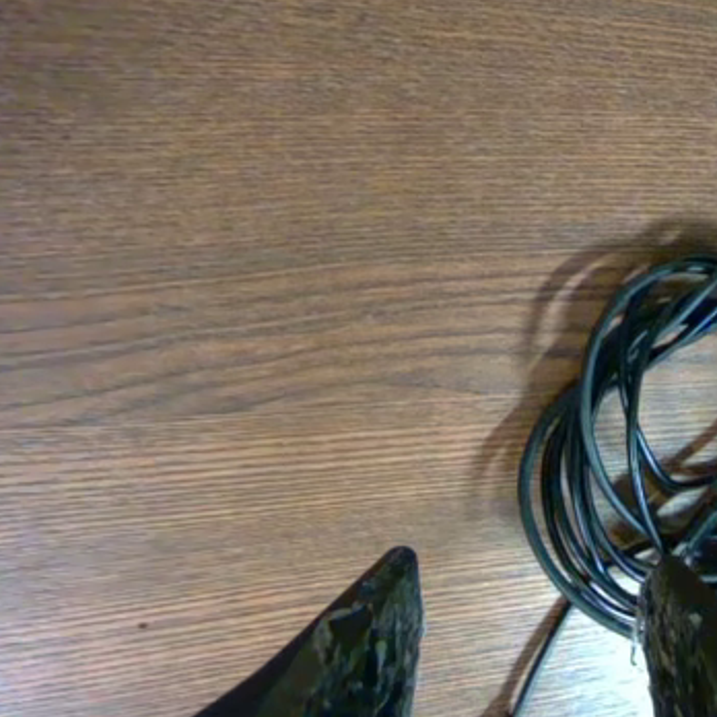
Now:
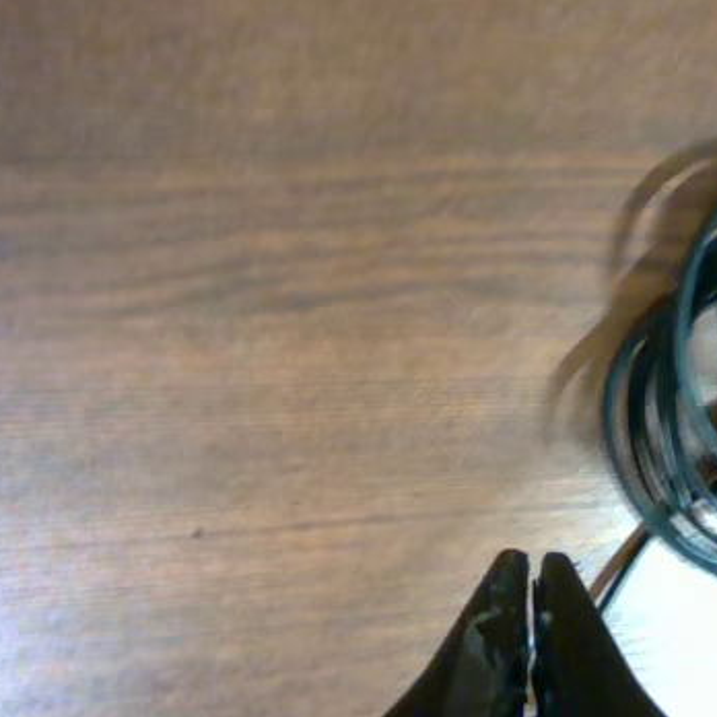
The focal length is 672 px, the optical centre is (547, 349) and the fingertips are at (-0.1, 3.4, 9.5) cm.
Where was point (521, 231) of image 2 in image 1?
[439, 329]
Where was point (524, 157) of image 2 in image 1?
[438, 264]
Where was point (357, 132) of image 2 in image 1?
[286, 250]
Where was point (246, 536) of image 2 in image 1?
[189, 626]
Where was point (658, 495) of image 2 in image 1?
[576, 563]
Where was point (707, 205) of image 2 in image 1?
[607, 297]
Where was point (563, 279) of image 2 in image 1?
[480, 369]
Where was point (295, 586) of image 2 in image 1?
[236, 671]
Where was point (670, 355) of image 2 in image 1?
[578, 434]
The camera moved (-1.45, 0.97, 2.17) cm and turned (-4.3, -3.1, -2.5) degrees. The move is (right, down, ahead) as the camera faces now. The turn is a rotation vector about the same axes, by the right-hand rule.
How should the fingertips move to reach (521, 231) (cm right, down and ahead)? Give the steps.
In image 1: (439, 329)
Lens distortion: small
Corrected for the turn = (439, 329) rotated by (4.3, 3.1, 2.5) degrees = (478, 275)
Disparity in y = 275 - 231 = 44 px
Pixels from centre = 275 - 349 = -74 px
Depth = (focal length × move down - pixels from centre × move ahead) / disparity = (672 × 0.97 - (-74) × 2.17) / 44 = (651.84 - (-160.58)) / 44 = 812.42 / 44 = 18.5 cm
Right of the camera = (x - centre x) × depth / focal length = (521 - 547) × 18.5 / 672 = -0.7 cm
Down from the camera = (y - centre y) × depth / focal length = (231 - 349) × 18.5 / 672 = -3.2 cm
From the fingertips = (right, down, depth) - fingertips = (-0.7, -3.2, 18.5) - (-0.1, 3.4, 9.5) = (-0.6, -6.6, 9.0) cm
Between the fingers? no
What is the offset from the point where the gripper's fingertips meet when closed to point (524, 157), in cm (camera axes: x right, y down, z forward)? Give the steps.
In image 1: (438, 264)
Lens distortion: small
Corrected for the turn = (438, 264) rotated by (4.3, 3.1, 2.5) degrees = (479, 209)
Disparity in y = 209 - 157 = 52 px
Pixels from centre = 209 - 349 = -140 px
Depth = (focal length × move down - pixels from centre × move ahead) / disparity = (672 × 0.97 - (-140) × 2.17) / 52 = (651.84 - (-303.8)) / 52 = 955.64 / 52 = 18.4 cm
Right of the camera = (x - centre x) × depth / focal length = (524 - 547) × 18.4 / 672 = -0.6 cm
Down from the camera = (y - centre y) × depth / focal length = (157 - 349) × 18.4 / 672 = -5.3 cm
From the fingertips = (right, down, depth) - fingertips = (-0.6, -5.3, 18.4) - (-0.1, 3.4, 9.5) = (-0.5, -8.7, 8.9) cm
Between the fingers? no
